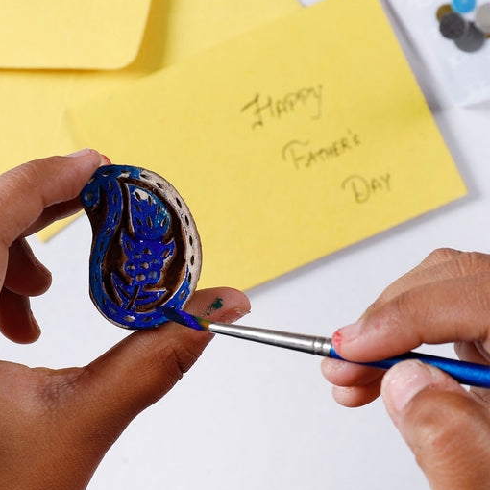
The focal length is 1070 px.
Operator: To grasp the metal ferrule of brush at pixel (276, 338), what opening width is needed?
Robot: 0.5 centimetres
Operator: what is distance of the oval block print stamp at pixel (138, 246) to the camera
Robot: 33.9 centimetres
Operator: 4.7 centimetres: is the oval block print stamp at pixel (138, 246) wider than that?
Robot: No
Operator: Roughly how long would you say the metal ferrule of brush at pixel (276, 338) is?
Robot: 3.6 centimetres
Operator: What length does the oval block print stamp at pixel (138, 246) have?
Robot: 5.1 centimetres
